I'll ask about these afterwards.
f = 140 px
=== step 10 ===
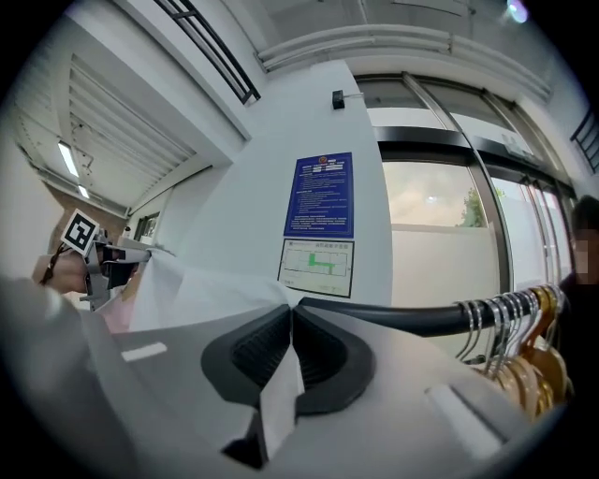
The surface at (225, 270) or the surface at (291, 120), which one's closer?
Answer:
the surface at (225, 270)
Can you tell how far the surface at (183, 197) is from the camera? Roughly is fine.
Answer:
125 cm
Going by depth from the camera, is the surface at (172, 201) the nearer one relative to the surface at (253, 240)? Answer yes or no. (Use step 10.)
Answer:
no
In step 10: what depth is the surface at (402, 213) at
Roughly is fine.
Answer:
80 cm
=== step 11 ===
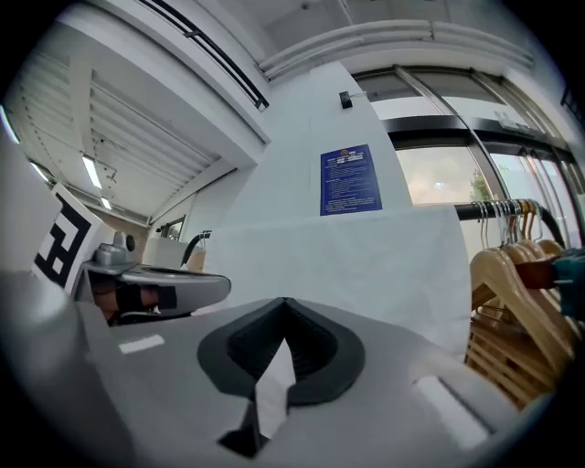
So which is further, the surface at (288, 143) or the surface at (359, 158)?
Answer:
the surface at (288, 143)
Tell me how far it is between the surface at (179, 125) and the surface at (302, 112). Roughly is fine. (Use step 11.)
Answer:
109 cm
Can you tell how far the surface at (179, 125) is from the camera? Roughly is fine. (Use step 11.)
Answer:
73 cm
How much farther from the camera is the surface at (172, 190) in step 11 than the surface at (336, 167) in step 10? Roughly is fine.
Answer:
149 cm
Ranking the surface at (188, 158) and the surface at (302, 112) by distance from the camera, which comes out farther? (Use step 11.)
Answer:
the surface at (188, 158)
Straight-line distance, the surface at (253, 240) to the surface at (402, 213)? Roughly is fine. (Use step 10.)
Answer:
93 cm
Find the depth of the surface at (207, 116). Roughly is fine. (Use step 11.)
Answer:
72 cm
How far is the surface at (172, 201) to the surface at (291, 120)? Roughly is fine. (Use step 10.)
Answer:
164 cm
